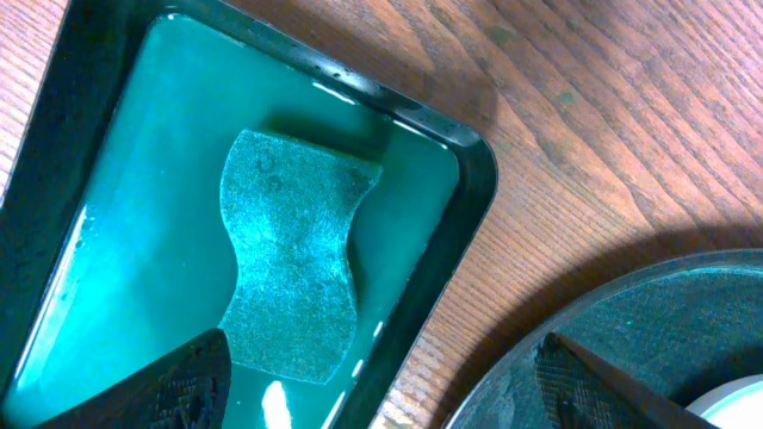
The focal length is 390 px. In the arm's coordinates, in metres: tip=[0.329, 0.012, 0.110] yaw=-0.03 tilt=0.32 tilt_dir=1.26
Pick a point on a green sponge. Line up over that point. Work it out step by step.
Green sponge: at (295, 186)
Where the gripper would land: (362, 244)
Gap right in the picture ≈ -0.032 m
Gap up in the picture ≈ 0.033 m
Picture right, in the arm's axes = (cos(yaw), sin(yaw)) = (cos(-0.03), sin(-0.03)) = (1.000, -0.030)
Picture up, in the arm's axes = (-sin(yaw), cos(yaw)) = (0.030, 1.000)
Move = gap right × picture right + gap up × picture up = -0.032 × (1.000, -0.030) + 0.033 × (0.030, 1.000) = (-0.031, 0.034) m
Goal = tip + move = (0.329, 0.012) + (-0.031, 0.034) = (0.298, 0.046) m
Length of the move = √((-0.031)² + 0.034²) = 0.046 m
Lined up before the move (within 0.02 m)? 0.046 ≥ 0.02, so no
